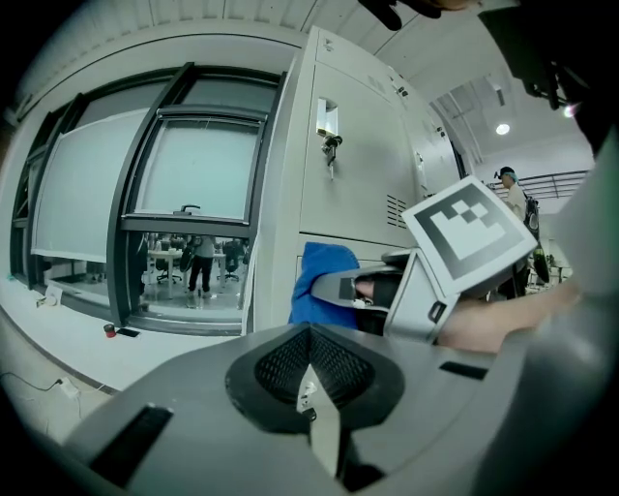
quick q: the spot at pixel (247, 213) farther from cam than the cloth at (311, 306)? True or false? true
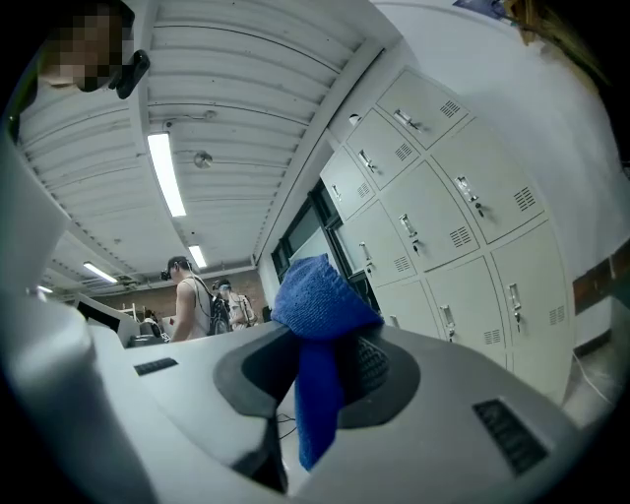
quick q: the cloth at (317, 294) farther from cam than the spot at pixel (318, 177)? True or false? false
